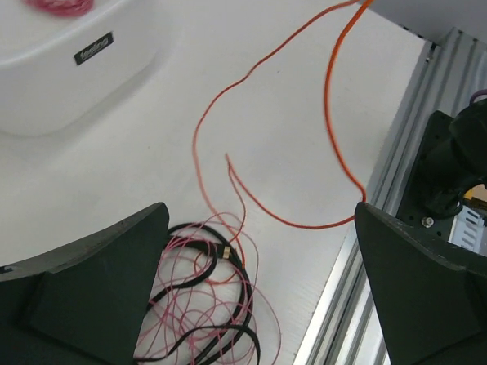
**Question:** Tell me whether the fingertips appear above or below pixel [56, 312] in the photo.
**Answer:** above

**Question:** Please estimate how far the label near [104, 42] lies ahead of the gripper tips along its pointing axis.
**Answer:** 21.4 cm

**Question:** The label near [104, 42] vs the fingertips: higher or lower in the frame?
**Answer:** higher

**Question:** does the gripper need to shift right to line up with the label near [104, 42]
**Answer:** no

